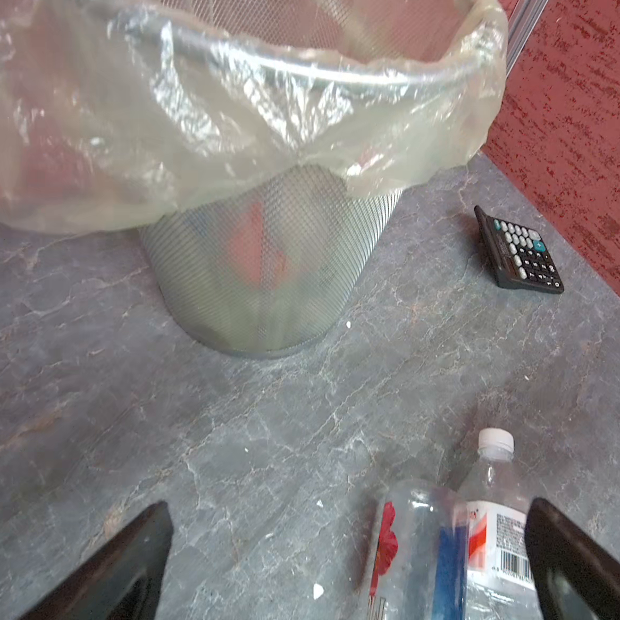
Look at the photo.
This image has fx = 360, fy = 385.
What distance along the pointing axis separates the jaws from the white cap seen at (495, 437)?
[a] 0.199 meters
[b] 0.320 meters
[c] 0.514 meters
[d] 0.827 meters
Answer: [a] 0.199 meters
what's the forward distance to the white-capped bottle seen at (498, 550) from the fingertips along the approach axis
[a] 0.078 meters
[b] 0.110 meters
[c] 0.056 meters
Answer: [b] 0.110 meters
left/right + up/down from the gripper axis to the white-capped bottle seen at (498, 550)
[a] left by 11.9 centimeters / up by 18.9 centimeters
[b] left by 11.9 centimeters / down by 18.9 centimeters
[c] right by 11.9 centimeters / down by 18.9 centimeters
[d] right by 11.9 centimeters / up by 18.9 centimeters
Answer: [c] right by 11.9 centimeters / down by 18.9 centimeters
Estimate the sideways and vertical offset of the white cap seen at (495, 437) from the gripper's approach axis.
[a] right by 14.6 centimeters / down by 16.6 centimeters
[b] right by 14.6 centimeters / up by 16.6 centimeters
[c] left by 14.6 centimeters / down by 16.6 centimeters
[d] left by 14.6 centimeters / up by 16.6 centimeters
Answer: [a] right by 14.6 centimeters / down by 16.6 centimeters
